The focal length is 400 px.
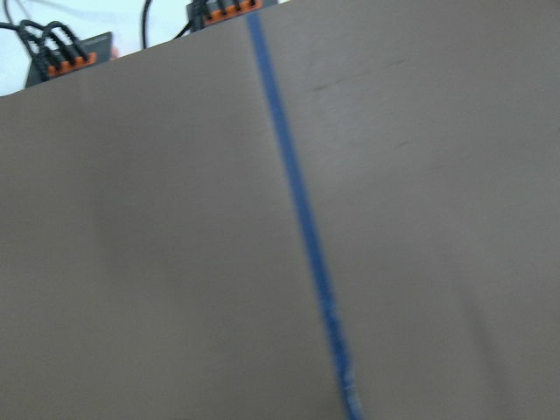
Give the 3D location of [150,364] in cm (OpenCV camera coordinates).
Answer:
(-8.4, 10.0, 25.9)

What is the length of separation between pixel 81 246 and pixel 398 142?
0.758ft

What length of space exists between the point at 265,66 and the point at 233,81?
27 millimetres

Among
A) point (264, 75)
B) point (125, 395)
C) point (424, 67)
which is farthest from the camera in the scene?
point (264, 75)

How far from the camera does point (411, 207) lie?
252 millimetres

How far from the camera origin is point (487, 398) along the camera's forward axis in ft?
0.733

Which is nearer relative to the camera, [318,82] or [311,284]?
[311,284]

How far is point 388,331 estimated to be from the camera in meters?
0.236

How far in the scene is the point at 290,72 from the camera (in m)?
0.296

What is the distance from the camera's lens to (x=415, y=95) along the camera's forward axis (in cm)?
27.6

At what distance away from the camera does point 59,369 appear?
267 millimetres

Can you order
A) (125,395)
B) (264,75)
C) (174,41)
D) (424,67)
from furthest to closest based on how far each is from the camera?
(174,41) → (264,75) → (424,67) → (125,395)

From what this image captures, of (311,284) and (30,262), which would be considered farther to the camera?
(30,262)

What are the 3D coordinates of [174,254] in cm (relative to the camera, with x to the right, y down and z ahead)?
(-7.2, 3.1, 27.4)

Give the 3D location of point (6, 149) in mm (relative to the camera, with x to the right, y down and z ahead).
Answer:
(-214, -46, 315)

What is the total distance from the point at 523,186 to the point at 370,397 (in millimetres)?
155

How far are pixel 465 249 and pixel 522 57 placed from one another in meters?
0.139

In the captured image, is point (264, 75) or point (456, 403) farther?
point (264, 75)

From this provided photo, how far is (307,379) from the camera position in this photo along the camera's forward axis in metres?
0.236

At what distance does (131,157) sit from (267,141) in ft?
0.340

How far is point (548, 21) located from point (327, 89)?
15.3 cm

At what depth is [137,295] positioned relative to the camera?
0.873 feet

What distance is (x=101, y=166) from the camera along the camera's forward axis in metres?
0.302
